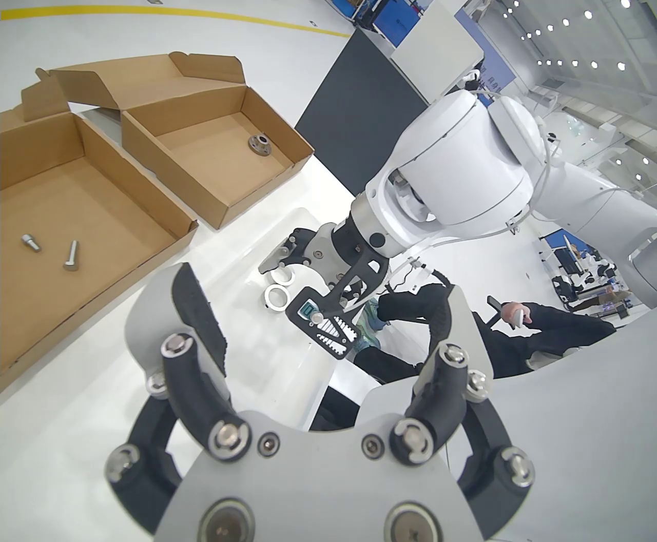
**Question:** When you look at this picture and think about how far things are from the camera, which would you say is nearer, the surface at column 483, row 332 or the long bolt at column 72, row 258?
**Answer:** the long bolt at column 72, row 258

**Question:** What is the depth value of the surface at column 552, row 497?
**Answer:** about 8.3 inches

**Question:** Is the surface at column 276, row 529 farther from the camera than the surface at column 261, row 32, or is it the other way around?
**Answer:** the surface at column 261, row 32

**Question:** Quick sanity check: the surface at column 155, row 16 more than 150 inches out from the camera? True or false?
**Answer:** false

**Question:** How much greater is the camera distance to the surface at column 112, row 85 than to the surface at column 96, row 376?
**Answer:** about 7.8 inches

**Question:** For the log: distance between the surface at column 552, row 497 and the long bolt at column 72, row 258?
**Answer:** about 23.3 inches

